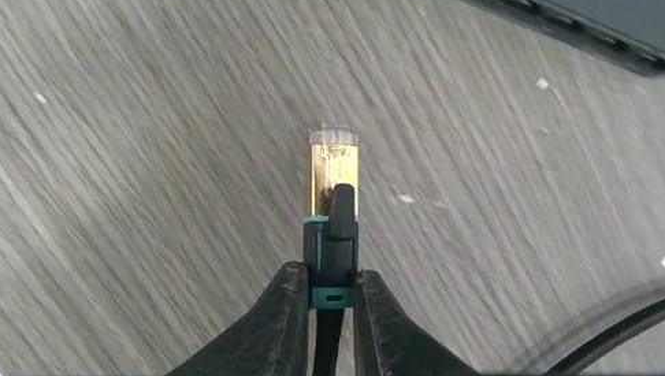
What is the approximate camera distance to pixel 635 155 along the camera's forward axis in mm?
193

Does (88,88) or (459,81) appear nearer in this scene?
(88,88)

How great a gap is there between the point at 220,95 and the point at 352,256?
0.181 ft

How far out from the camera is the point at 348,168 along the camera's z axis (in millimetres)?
142

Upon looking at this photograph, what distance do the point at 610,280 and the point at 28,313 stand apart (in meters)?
0.18

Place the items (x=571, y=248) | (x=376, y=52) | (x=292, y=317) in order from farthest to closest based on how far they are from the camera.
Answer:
(x=571, y=248) > (x=376, y=52) > (x=292, y=317)

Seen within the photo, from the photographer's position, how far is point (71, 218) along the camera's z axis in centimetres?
14.9

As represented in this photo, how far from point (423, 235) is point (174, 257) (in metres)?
0.07

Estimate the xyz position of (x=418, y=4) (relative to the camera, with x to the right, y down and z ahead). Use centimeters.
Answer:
(2.4, -5.2, 16.9)

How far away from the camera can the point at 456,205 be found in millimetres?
177

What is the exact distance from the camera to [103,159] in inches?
5.91

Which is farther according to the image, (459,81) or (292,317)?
(459,81)

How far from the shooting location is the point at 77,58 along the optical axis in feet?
0.48

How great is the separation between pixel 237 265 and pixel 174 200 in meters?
0.02

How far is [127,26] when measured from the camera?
149 mm

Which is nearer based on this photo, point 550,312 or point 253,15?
point 253,15

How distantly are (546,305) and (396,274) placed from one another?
5.4cm

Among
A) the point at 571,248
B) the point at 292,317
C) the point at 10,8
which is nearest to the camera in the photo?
the point at 292,317

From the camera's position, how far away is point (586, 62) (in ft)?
0.61

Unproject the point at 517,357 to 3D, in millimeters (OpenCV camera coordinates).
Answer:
(60, 55, 188)

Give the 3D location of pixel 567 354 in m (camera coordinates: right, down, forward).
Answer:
(0.078, 0.056, 0.193)

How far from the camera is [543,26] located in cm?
18.0

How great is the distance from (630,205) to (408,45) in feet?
0.31
